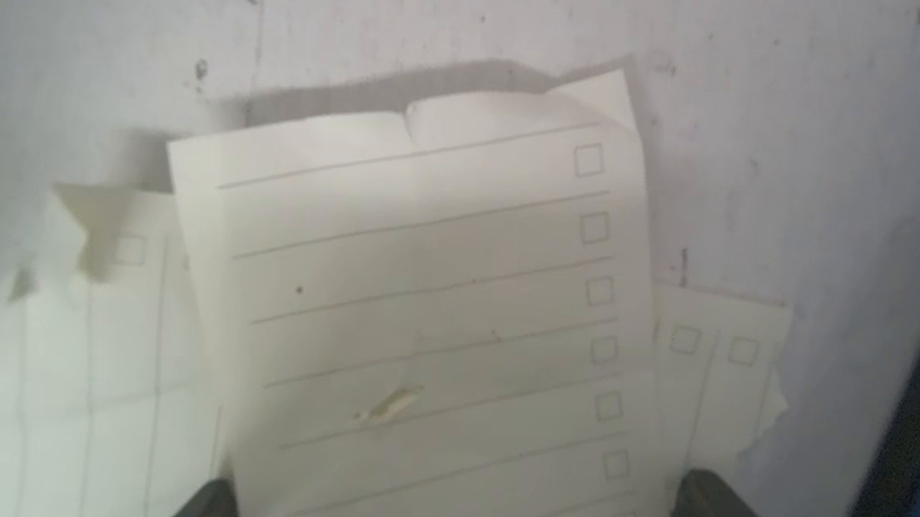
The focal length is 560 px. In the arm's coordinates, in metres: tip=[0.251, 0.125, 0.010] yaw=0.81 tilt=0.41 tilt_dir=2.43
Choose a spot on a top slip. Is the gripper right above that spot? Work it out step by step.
Top slip: pixel (435, 337)
Spot straight below the gripper: (446, 503)
Error right in the picture ≈ -0.002 m
Error up in the picture ≈ 0.027 m
Picture right, in the arm's axes = (cos(yaw), sin(yaw)) = (cos(0.81), sin(0.81)) = (0.689, 0.724)
Picture up, in the arm's axes = (-sin(yaw), cos(yaw)) = (-0.724, 0.689)
Move = error right × picture right + error up × picture up = -0.002 × (0.689, 0.724) + 0.027 × (-0.724, 0.689) = (-0.021, 0.017) m
New position = tip + move = (0.251, 0.125) + (-0.021, 0.017) = (0.230, 0.142) m
Distance to move = √((-0.021)² + 0.017²) = 0.027 m
Lined up (within 0.02 m)? 0.027 ≥ 0.02, so no
